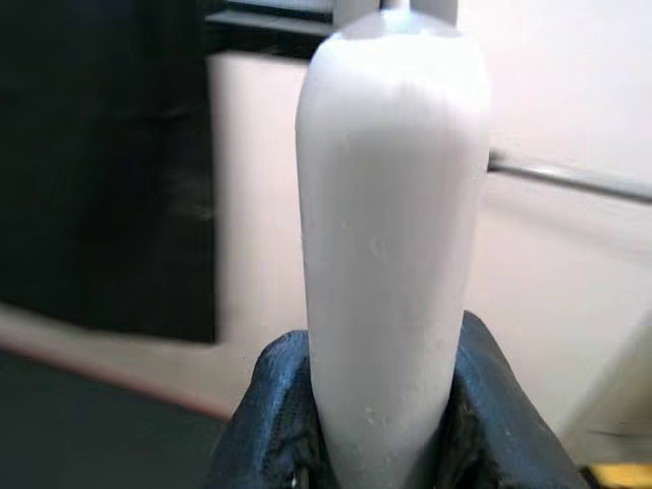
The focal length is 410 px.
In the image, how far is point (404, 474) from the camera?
6.8 cm

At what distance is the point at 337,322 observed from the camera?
0.06 metres

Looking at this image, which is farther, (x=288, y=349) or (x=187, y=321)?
(x=187, y=321)

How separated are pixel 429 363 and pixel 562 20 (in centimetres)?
52.2

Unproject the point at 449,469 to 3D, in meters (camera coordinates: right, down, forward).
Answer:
(0.019, 0.035, 0.063)

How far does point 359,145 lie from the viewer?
5.3 centimetres

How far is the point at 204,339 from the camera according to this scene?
2.519 ft

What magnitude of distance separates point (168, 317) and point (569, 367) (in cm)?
77.3

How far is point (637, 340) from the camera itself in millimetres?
759

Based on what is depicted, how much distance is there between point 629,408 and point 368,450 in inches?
42.47

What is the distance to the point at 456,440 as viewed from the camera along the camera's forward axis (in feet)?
0.20

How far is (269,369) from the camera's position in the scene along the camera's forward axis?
7.0 centimetres

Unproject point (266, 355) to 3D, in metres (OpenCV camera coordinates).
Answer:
(-0.011, 0.021, 0.074)

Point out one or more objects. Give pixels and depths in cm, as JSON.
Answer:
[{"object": "white grip", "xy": [393, 224], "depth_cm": 5.6}]

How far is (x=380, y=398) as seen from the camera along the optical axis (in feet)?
0.20

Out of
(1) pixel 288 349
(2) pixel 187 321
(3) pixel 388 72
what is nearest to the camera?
(3) pixel 388 72

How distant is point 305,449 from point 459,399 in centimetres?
2.5
